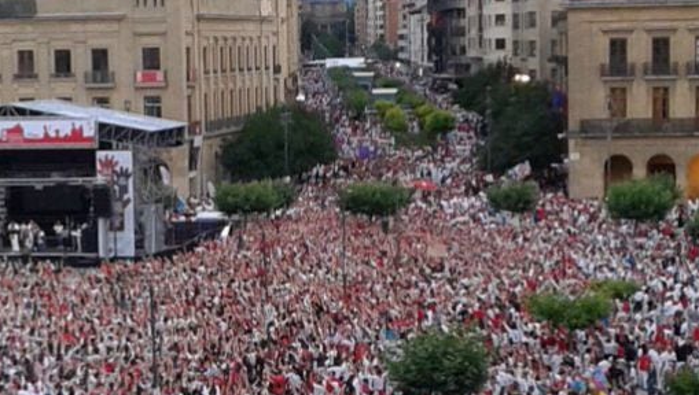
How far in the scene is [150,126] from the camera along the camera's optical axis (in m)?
58.7

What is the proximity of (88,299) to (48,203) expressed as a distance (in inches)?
670

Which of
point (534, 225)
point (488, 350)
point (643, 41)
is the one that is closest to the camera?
point (488, 350)

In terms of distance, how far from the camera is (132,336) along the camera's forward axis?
36663mm

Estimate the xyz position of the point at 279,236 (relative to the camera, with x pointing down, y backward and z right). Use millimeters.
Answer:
(1251, -53917, -2239)

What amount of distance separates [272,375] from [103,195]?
25838 mm

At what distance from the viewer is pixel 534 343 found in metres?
35.9

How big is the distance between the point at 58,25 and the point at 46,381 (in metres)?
45.3

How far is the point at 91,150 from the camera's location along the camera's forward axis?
5857 cm

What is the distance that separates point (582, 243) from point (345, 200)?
9567mm

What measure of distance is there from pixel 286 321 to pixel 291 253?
10807 mm

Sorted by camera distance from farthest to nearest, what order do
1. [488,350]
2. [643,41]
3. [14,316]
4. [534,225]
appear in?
[643,41] > [534,225] > [14,316] > [488,350]

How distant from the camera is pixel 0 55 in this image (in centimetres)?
7616

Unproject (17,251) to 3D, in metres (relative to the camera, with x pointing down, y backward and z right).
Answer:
(1.82, -56.37, -11.15)

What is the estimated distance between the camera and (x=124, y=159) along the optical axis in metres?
57.1

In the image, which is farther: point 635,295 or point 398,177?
point 398,177

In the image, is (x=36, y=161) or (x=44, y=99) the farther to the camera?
(x=44, y=99)

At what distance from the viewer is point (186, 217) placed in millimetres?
63546

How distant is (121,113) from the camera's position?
222 feet

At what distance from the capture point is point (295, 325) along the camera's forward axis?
37943 mm

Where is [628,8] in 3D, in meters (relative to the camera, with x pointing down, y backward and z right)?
(-7.69, -69.25, 11.36)

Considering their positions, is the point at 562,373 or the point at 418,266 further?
the point at 418,266

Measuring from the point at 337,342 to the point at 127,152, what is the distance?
23373 millimetres
